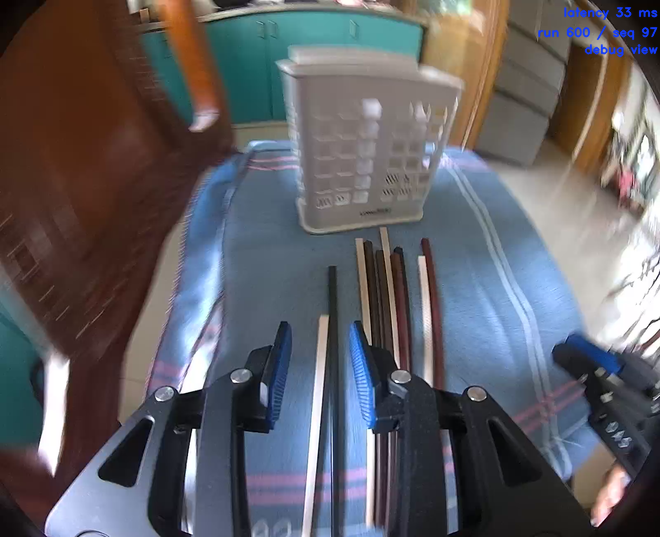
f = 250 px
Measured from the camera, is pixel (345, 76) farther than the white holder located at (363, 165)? No.
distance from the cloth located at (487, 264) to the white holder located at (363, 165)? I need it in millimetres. 156 millimeters.
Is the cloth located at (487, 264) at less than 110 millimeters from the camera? No.
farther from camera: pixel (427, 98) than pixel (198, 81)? No.
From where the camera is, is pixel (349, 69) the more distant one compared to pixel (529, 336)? No.
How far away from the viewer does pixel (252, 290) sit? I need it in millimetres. 198 millimeters.
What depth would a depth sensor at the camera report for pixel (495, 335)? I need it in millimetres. 169 millimeters.
